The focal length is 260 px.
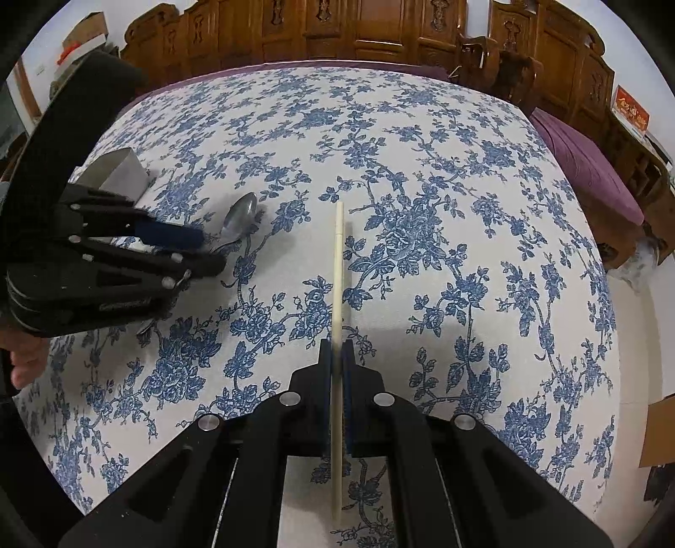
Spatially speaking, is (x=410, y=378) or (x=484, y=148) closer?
(x=410, y=378)

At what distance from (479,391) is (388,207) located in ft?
0.50

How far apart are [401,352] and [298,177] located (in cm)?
17.4

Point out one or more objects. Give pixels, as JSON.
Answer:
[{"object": "pale chopstick", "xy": [337, 269]}]

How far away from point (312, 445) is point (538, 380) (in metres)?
0.16

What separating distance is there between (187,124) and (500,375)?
0.51m

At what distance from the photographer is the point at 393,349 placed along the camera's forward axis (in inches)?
5.83

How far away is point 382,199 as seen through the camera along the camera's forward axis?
0.678ft

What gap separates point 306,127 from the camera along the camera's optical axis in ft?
0.89

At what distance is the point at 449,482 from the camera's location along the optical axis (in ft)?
0.18

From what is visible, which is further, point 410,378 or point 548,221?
point 548,221

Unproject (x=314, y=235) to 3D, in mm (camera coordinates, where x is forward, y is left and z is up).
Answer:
(190, 16, 36)

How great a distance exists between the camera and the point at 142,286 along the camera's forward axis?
0.09m

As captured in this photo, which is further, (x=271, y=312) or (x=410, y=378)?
(x=271, y=312)

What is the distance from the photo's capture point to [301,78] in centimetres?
37.9

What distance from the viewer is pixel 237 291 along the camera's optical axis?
0.17 metres

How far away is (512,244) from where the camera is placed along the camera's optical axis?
0.18 meters

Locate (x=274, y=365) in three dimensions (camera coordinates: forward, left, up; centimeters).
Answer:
(14.6, 3.7, -4.8)
